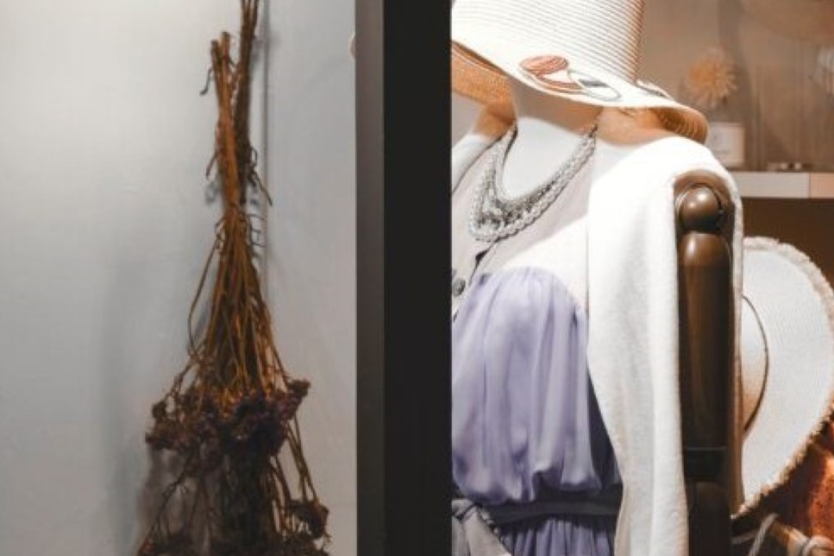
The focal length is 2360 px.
Can you measure the pearl necklace at (526, 205) to point (647, 550) (metres)? Answer in JSON. -> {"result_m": 0.43}
What distance is the pearl necklace at (526, 205) from the camera at (metres)? Answer in JSON. -> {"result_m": 2.66}
Would you say the white wide-brimmed hat at (784, 359) is behind point (404, 338), depth-wise, from the camera's view? Answer in JSON. -> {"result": true}
Distance of point (738, 41) from camera < 2.5 m? Answer in JSON. -> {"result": false}
